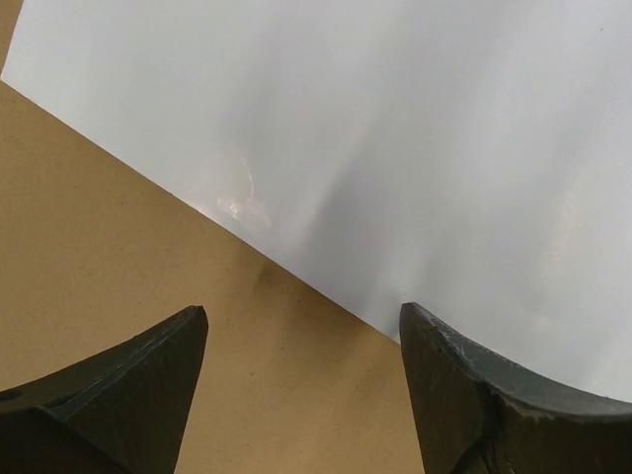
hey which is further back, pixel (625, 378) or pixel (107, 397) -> pixel (625, 378)
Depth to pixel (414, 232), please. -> 17.0 cm
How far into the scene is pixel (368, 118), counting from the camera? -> 16.6 cm
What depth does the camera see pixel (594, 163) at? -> 15.9 cm
